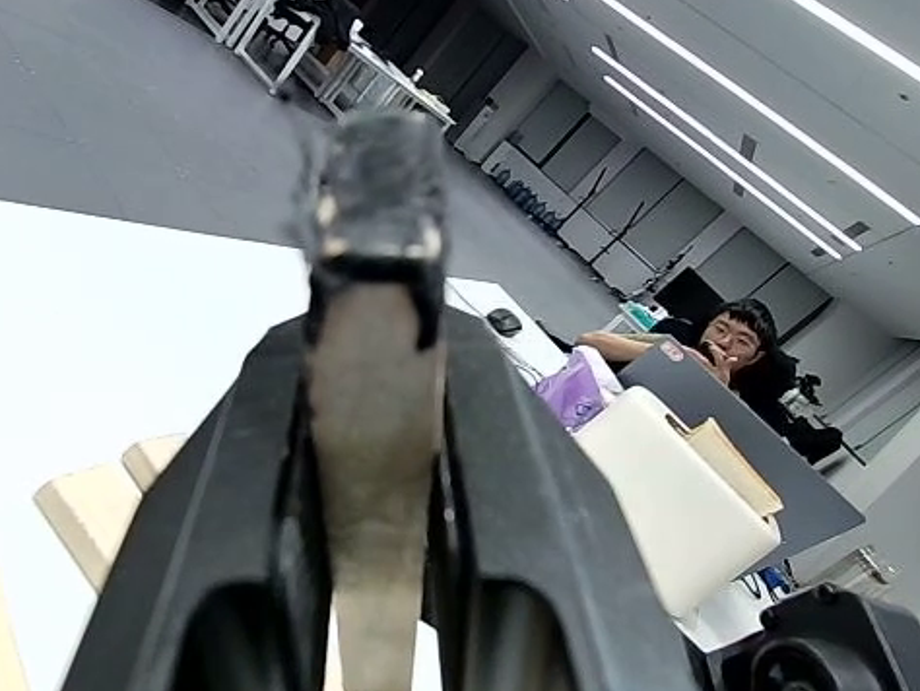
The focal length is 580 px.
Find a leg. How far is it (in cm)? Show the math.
Pixel: (379, 460)
Opposite edges: (310, 411), (444, 407)
Size in the image = √((444 − 310)² + (411 − 407)²) = 134 px
Actual size ≈ 1.4 cm
Distance = focal length × actual size ÷ size in the image = 580 × 1.4 ÷ 134 = 6.1 cm
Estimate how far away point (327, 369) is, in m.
0.057
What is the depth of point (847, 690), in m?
0.121
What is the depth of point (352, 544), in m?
0.072
